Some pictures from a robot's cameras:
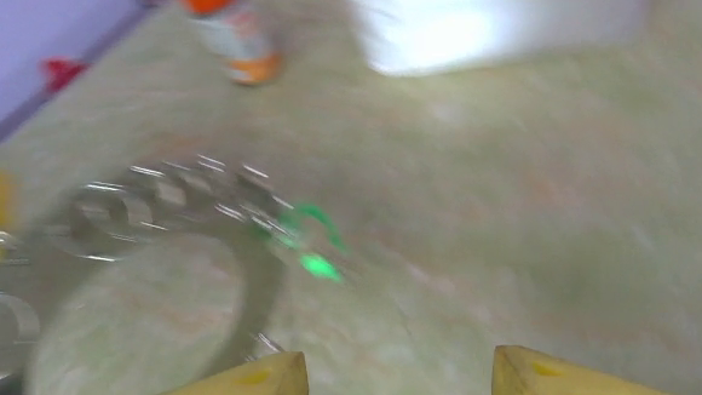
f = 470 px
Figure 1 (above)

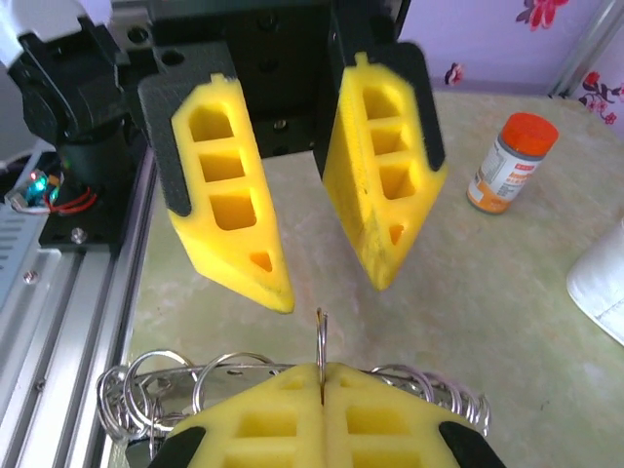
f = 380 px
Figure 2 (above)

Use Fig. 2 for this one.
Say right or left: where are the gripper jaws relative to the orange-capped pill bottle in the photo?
left
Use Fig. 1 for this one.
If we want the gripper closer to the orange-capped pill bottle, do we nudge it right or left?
left
